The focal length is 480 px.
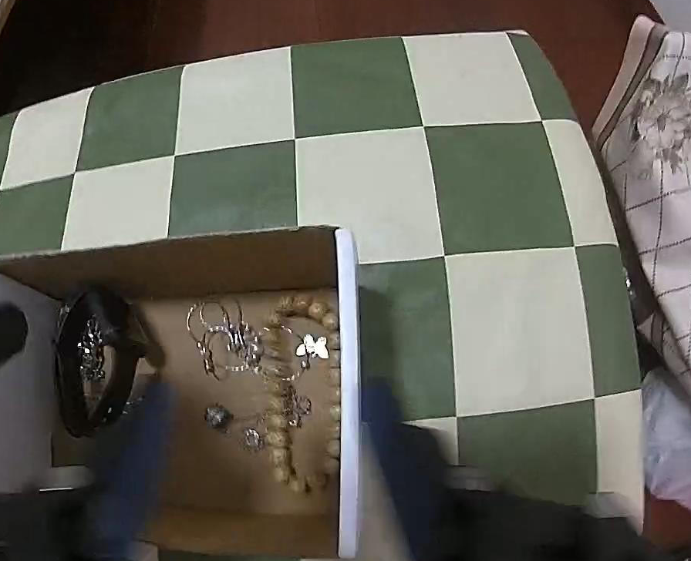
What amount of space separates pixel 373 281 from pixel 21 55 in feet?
4.136

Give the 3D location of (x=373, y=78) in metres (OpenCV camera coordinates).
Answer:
(0.021, -0.126, 0.281)

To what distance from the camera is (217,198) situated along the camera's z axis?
264 mm

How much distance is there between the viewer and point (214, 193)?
0.266 metres

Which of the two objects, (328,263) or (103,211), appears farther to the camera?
(103,211)

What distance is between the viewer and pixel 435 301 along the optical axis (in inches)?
9.40

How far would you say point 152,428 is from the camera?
0.297ft

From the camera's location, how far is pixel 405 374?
0.754ft

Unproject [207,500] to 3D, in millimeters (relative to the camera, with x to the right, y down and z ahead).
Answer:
(-67, 113, 217)

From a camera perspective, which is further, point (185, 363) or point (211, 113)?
point (211, 113)

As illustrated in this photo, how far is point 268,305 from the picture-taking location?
0.792 feet

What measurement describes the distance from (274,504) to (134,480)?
6.23 inches

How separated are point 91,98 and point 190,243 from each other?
0.685 feet

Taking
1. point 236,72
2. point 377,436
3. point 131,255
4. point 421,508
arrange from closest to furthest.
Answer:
point 421,508, point 377,436, point 131,255, point 236,72

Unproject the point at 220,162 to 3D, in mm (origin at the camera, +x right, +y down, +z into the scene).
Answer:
(-74, -71, 271)

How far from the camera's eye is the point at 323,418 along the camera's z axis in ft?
0.737

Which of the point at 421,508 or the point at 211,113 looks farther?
the point at 211,113

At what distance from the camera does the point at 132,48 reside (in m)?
0.902

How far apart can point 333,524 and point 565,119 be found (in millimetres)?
260

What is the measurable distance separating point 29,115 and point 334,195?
0.260 metres

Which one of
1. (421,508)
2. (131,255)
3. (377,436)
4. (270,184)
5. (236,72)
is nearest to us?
(421,508)

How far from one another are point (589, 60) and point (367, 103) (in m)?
0.810

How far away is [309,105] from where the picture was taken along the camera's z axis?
0.278m
